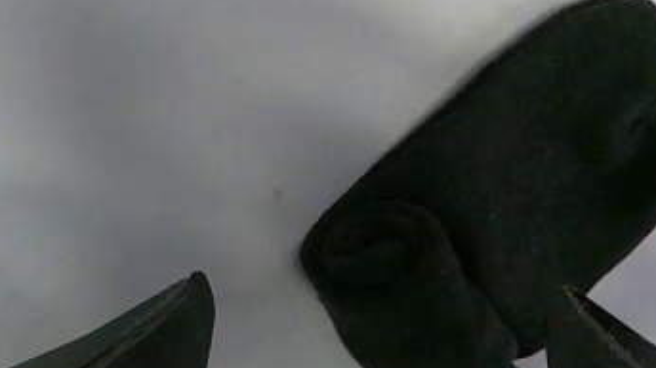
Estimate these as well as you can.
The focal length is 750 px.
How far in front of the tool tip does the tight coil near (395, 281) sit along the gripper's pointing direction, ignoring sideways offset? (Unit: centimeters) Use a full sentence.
The forward distance from the fingertips along the approach axis to the tight coil near (395, 281) is 2.1 cm.
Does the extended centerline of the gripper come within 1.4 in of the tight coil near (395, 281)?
yes
